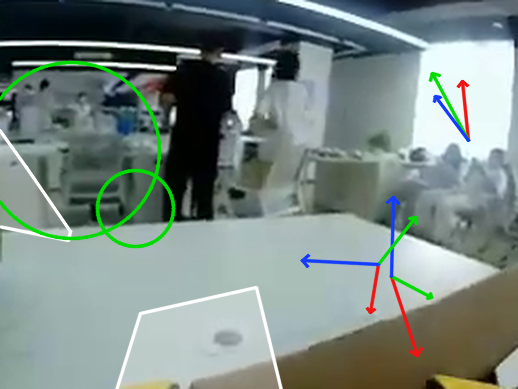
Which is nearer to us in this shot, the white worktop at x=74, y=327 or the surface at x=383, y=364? The surface at x=383, y=364 is closer.
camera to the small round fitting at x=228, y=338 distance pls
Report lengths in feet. That's 1.7 feet.
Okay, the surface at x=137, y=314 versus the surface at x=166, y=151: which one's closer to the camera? That would be the surface at x=137, y=314.
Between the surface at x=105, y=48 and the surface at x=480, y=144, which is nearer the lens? The closer one is the surface at x=480, y=144.
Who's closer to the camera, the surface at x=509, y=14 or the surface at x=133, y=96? The surface at x=509, y=14 is closest.
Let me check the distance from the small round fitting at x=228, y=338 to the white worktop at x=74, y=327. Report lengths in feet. Best guess: 0.7 feet.
